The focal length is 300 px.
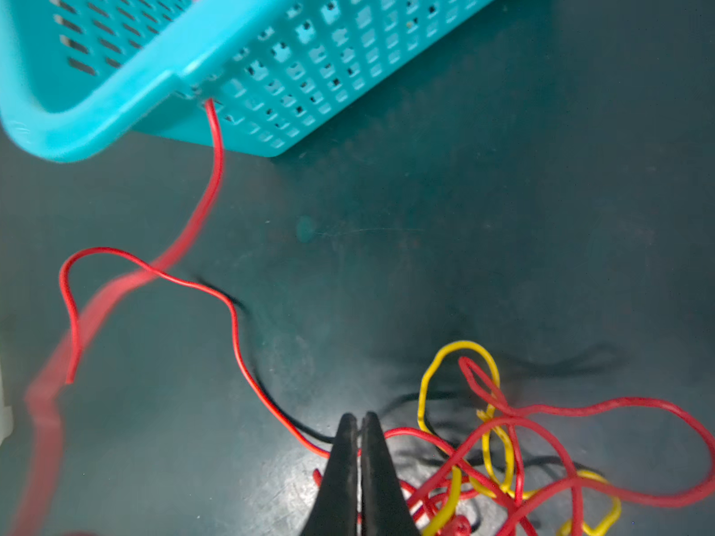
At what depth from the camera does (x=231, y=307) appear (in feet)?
0.610

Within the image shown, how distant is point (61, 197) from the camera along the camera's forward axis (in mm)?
240

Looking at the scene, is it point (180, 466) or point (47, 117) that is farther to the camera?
point (180, 466)

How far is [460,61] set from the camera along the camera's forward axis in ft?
0.519

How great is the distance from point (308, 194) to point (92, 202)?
0.181 metres

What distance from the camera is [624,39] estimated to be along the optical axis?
0.448 ft

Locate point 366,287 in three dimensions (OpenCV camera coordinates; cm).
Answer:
(0.5, 1.0, 16.4)

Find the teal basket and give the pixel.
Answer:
[102, 110]

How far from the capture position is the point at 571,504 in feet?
0.429

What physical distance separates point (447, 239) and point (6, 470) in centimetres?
35.8

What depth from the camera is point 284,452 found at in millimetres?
171

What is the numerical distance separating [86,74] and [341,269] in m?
0.130

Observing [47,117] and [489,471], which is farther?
[489,471]

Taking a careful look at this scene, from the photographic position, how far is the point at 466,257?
15.0cm

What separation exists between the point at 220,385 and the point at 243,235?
0.087m

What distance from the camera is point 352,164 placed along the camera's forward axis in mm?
172

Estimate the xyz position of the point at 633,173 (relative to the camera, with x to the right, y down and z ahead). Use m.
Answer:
(0.123, -0.039, 0.132)

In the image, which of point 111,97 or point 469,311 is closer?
point 111,97
